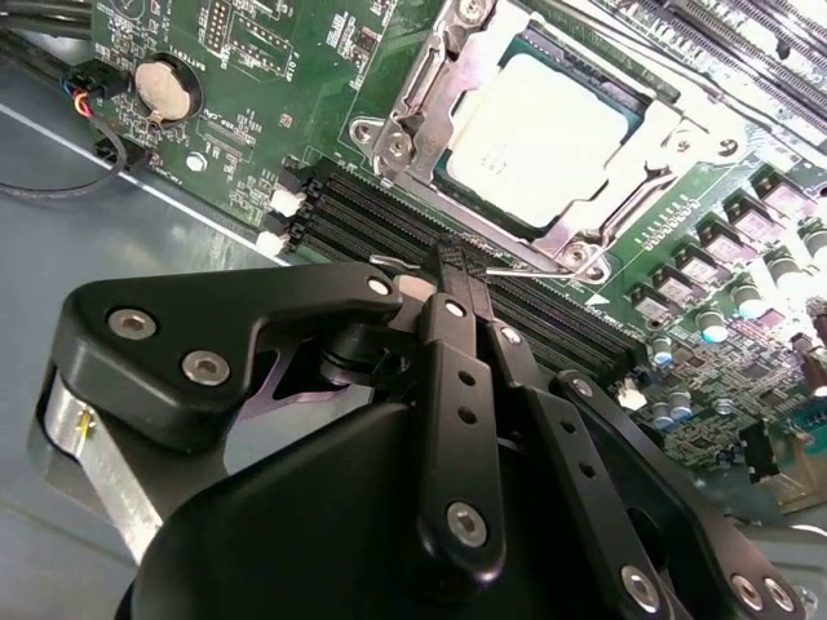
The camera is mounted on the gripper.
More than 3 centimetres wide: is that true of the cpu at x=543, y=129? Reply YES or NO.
YES
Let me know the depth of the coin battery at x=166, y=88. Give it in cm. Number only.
17.0
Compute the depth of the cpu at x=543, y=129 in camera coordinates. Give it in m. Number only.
0.147
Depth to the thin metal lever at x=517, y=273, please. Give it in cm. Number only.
18.6
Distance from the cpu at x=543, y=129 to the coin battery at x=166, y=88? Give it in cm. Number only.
12.4
